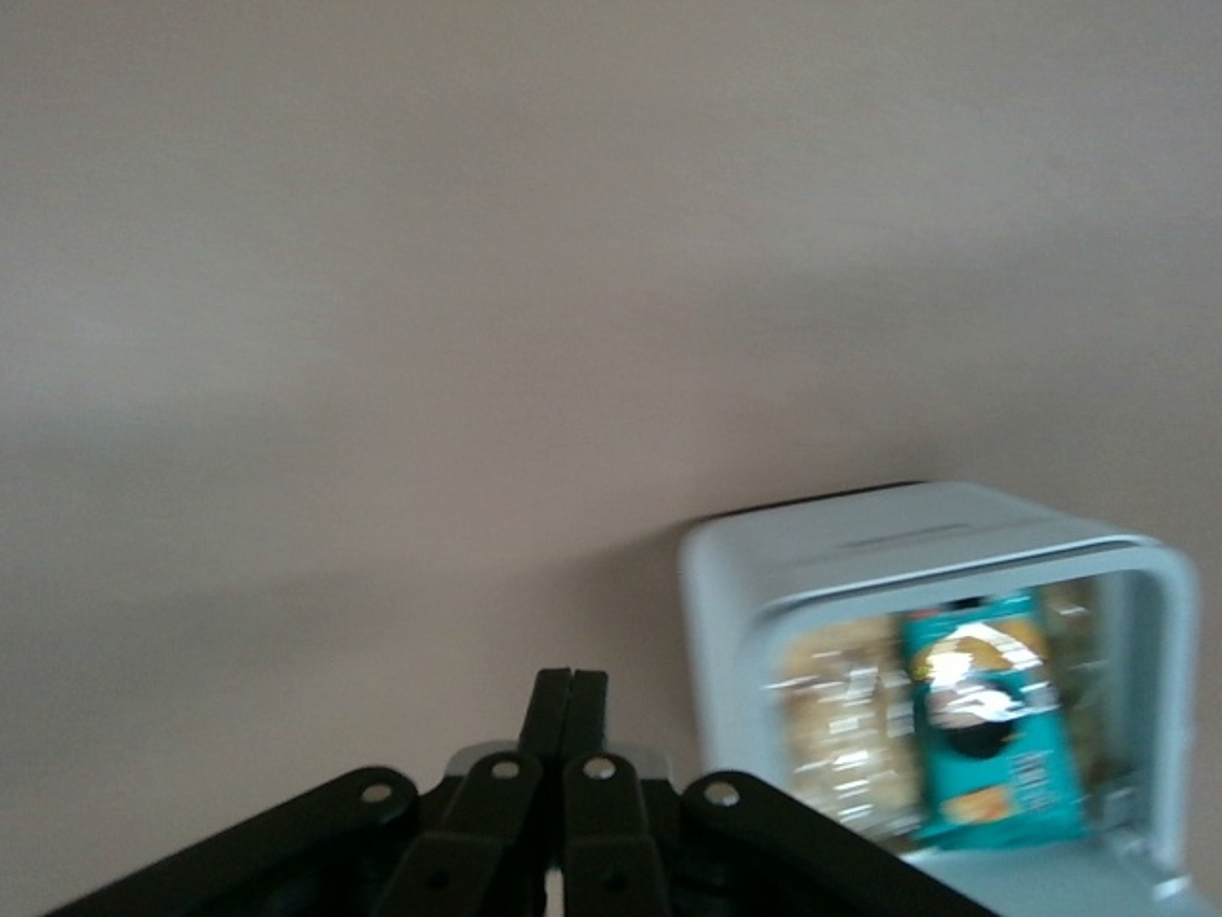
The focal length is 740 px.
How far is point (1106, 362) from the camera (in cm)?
34.0
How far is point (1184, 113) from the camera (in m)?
0.32
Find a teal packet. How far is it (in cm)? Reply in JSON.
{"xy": [1003, 788], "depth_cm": 25.5}
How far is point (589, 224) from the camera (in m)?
0.30
